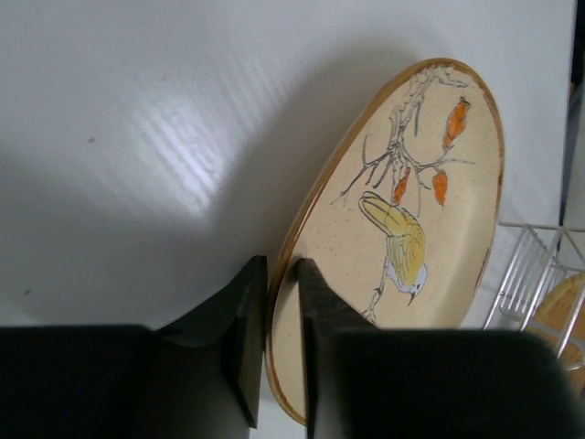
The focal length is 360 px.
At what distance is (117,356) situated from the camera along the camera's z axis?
33 mm

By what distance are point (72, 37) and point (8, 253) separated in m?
0.057

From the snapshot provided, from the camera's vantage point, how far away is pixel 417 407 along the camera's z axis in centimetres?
3.0

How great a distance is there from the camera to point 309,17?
130 mm

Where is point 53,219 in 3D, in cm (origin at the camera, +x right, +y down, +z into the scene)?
(-6.5, -0.1, 9.6)

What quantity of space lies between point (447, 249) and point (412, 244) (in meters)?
0.045

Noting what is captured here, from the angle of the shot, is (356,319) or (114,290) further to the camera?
(114,290)

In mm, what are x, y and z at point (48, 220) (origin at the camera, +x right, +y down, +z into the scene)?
(-66, -1, 95)

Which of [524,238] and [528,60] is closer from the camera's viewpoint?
[528,60]

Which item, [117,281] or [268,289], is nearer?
[117,281]

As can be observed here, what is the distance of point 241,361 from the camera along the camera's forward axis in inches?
3.02

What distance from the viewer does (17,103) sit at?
8.5 centimetres

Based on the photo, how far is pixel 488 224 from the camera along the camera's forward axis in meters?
0.243

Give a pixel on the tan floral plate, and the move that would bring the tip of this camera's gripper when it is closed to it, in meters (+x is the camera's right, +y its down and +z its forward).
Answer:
(411,209), offset (0.068, -0.024, 0.042)

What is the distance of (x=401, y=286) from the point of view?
209mm

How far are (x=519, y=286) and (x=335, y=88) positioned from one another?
1.262 feet

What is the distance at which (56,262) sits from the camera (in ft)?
0.324

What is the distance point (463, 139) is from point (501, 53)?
0.085m
